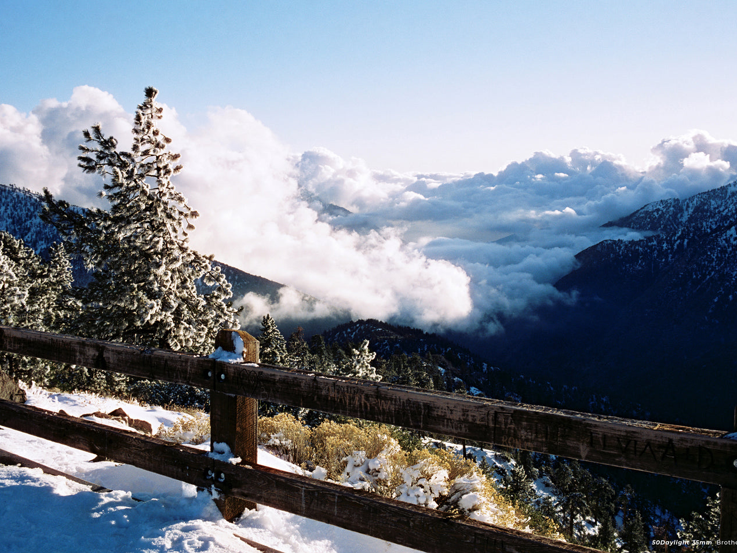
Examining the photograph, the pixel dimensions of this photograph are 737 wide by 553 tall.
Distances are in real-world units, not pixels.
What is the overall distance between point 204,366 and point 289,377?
80 cm

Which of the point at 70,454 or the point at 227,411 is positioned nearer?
the point at 227,411

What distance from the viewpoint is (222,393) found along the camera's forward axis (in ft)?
11.7

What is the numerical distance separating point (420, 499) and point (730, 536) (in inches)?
157

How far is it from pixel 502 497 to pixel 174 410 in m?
11.7

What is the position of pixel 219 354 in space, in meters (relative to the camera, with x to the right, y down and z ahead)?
(-1.14, 0.60, 3.61)

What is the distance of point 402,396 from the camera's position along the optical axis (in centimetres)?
293

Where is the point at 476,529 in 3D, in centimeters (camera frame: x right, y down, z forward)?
(62, 144, 271)

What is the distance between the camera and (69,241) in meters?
18.4

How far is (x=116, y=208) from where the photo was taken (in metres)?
16.7

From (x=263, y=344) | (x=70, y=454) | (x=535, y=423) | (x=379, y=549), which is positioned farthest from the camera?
(x=263, y=344)

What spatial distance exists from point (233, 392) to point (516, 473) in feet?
219

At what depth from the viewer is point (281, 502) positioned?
330cm

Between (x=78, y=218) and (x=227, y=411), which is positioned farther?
(x=78, y=218)

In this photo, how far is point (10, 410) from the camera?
4.54m

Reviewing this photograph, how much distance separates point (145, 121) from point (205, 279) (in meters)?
6.31

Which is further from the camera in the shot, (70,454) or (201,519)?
(70,454)

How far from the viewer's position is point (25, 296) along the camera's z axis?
31.7 meters

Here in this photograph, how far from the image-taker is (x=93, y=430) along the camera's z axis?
13.3 feet

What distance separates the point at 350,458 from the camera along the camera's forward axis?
6.99 meters

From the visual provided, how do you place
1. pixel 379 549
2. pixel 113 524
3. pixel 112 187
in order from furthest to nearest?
pixel 112 187, pixel 379 549, pixel 113 524

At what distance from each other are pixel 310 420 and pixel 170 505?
164 feet

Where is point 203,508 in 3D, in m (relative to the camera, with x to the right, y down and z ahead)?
(-1.27, 1.78, 3.61)
